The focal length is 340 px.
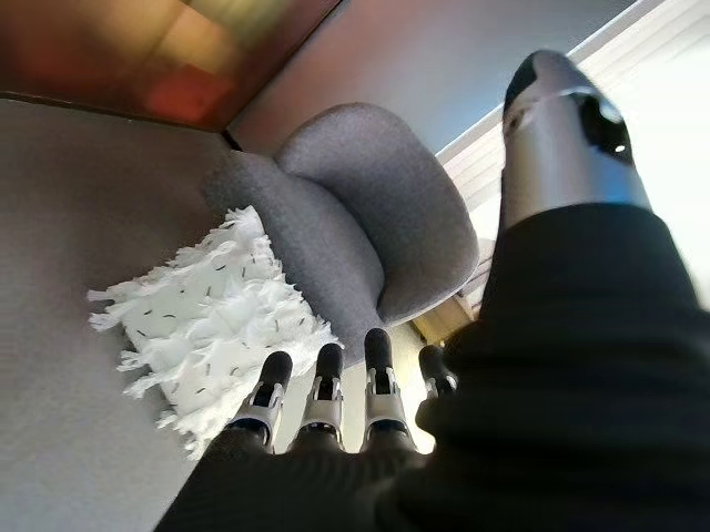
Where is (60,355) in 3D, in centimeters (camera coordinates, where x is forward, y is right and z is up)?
(67.2, -56.5, -16.5)

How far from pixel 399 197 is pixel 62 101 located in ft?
3.667

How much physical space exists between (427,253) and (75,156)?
1.097 metres

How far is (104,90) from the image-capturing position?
1.088m

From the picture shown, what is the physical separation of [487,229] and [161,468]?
213.8 cm

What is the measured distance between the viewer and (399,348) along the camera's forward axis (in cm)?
200.1

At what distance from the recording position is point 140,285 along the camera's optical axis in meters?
0.751

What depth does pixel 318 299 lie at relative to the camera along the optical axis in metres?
0.840

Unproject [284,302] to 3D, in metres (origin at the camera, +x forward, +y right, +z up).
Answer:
(0.765, -0.142, -0.070)

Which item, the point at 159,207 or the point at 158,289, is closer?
the point at 158,289

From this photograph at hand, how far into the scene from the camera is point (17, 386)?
597 millimetres

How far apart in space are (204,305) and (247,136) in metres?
1.248

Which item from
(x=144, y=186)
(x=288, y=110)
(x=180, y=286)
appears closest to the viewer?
(x=180, y=286)

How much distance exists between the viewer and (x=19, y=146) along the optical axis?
0.834 meters

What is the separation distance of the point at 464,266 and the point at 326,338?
0.526 metres

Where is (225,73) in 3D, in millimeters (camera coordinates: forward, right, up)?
(1379, -493, 799)

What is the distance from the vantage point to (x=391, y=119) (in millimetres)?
1194

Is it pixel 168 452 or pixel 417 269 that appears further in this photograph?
pixel 417 269

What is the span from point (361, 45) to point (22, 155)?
4.078 ft

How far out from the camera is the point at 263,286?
732mm

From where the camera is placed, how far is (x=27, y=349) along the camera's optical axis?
63.5 centimetres

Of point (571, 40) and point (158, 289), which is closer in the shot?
point (158, 289)

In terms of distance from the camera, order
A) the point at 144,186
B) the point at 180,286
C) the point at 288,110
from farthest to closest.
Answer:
the point at 288,110, the point at 144,186, the point at 180,286
